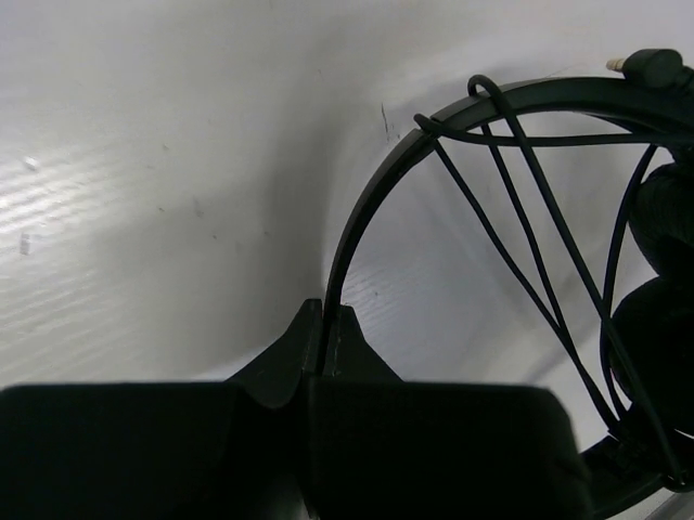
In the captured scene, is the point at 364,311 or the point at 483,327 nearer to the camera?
the point at 364,311

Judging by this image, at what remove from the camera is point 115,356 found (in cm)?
13.2

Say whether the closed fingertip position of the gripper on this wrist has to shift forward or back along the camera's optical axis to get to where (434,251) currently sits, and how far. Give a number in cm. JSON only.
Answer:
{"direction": "forward", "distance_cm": 2.3}

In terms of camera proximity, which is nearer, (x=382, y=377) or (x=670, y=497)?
(x=382, y=377)

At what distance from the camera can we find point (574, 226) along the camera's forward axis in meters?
0.204

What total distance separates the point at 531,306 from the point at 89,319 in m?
0.184

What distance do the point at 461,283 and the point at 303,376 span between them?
11.6cm

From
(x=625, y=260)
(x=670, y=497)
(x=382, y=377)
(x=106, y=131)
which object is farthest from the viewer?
(x=670, y=497)

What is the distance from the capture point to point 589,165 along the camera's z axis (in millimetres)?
197

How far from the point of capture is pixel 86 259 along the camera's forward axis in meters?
0.122

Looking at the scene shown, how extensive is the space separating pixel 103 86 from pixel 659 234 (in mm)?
176

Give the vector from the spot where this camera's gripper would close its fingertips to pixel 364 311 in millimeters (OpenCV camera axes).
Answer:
(13, 2, 17)

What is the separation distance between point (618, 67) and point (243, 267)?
0.385ft

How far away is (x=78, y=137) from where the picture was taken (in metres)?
0.114

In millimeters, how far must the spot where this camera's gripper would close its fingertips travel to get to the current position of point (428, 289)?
49

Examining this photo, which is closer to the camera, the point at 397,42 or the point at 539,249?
the point at 397,42

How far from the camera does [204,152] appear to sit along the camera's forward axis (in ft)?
0.420

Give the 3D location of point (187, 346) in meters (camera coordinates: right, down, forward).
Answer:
(-0.053, 0.027, 0.141)

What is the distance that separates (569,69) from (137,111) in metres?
0.169

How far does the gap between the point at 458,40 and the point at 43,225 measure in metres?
0.147

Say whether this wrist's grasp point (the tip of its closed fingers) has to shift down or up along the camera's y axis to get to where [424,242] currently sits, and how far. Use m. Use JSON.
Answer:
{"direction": "up", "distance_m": 0.025}

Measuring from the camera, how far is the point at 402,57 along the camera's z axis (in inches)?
5.75

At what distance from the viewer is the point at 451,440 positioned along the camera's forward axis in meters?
0.031

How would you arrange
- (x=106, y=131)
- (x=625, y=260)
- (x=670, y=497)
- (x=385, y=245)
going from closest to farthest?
1. (x=106, y=131)
2. (x=385, y=245)
3. (x=625, y=260)
4. (x=670, y=497)

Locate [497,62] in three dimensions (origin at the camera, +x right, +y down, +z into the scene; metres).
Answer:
(0.058, -0.077, 0.162)

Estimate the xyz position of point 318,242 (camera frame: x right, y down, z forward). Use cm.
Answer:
(-1.0, -0.8, 15.1)

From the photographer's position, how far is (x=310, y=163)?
142 millimetres
